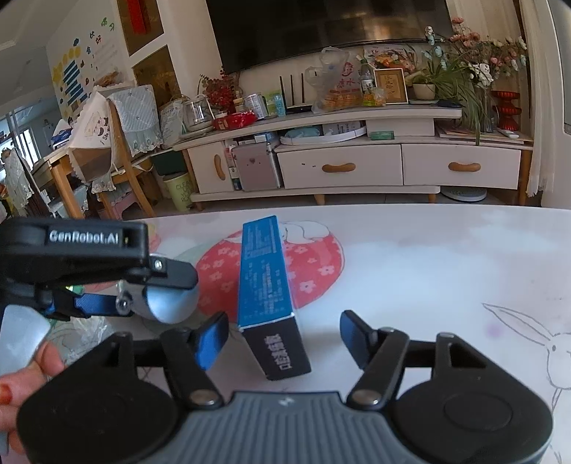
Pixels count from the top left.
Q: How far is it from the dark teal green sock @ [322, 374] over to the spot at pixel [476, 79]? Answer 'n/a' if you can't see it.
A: n/a
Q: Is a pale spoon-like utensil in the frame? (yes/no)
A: No.
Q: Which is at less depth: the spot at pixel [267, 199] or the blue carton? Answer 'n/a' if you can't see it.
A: The closer one is the blue carton.
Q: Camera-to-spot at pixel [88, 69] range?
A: Close to 161.7 cm.
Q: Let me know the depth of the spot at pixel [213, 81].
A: It's 138.4 cm away.
